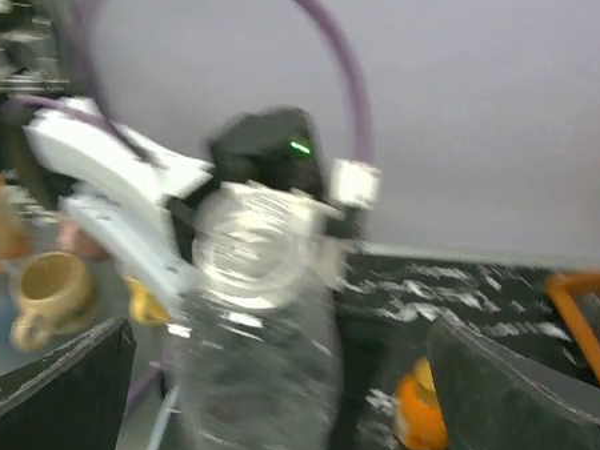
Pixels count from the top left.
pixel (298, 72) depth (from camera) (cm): 67.9
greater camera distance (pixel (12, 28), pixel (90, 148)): pixel (12, 28)
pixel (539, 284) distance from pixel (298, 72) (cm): 43.7
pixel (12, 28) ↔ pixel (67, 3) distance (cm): 10.2
